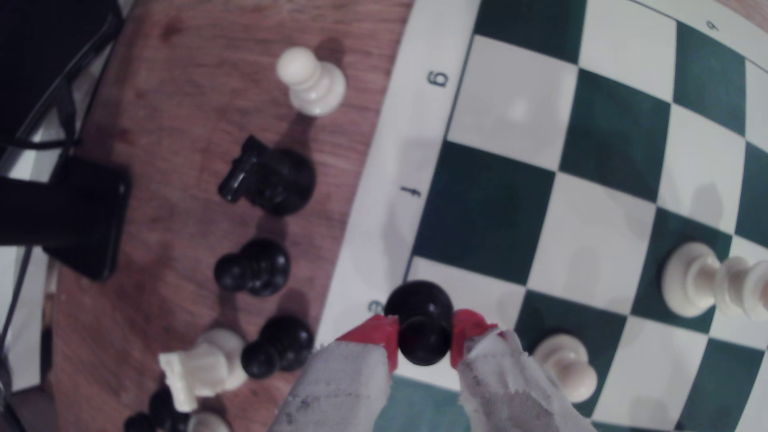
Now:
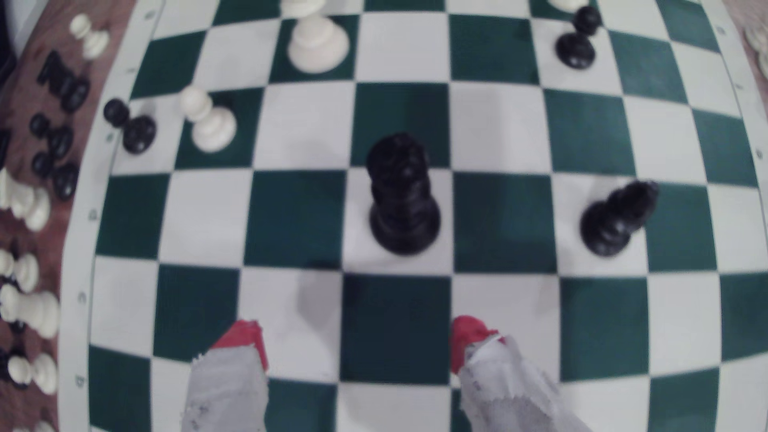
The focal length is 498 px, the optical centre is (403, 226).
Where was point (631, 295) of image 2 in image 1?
out of view
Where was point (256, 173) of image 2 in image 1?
[594, 423]
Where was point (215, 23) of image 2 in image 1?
[567, 162]
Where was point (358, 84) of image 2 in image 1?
[711, 338]
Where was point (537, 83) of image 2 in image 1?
out of view
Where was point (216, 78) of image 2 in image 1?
[568, 275]
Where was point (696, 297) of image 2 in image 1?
out of view
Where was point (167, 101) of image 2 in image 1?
[487, 283]
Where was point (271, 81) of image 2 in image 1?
[636, 307]
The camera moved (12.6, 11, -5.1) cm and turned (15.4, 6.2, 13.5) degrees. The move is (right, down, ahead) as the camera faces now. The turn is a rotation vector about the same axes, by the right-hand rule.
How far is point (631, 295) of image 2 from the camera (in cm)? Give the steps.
Match in image 1: out of view, so can't triangulate
Depth by eye ≈ 16.4 cm
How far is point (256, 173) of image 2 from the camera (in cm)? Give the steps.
Match in image 1: (594, 423)
Lens distortion: too large to triangulate
Depth by eye ≈ 18.2 cm
